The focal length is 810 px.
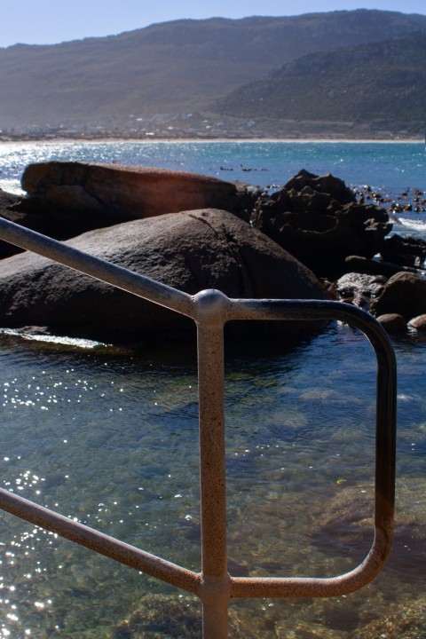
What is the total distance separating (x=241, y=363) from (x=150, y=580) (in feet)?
10.8

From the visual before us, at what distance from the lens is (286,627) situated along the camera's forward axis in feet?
9.80

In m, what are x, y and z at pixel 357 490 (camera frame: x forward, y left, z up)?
(4.11, -0.73, -0.87)

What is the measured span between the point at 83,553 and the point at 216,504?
5.95 ft

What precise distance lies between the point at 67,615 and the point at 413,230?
16.3 metres

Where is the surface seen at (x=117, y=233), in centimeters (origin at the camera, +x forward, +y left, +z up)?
(771, 91, 82)

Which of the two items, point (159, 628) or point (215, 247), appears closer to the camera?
point (159, 628)

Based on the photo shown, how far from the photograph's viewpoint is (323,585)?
191 centimetres

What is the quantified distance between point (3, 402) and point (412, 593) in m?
3.03

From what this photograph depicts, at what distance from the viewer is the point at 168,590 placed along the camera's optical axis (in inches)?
126

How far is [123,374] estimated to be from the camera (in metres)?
6.03

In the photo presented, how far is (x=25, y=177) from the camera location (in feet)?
32.9

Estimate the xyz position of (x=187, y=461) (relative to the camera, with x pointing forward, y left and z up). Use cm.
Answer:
(441, 14, -77)

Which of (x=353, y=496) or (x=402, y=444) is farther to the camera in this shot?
(x=402, y=444)

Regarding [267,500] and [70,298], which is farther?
[70,298]

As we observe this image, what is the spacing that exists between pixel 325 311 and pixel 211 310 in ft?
0.85

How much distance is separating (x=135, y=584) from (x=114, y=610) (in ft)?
0.63

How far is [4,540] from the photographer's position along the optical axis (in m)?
3.50

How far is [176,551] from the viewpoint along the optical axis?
3494 millimetres

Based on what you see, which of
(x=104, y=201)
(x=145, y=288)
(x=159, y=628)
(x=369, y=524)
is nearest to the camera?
(x=145, y=288)

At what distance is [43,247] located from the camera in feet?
5.79

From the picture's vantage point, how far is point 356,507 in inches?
154

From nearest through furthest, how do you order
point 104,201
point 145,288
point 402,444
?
point 145,288, point 402,444, point 104,201
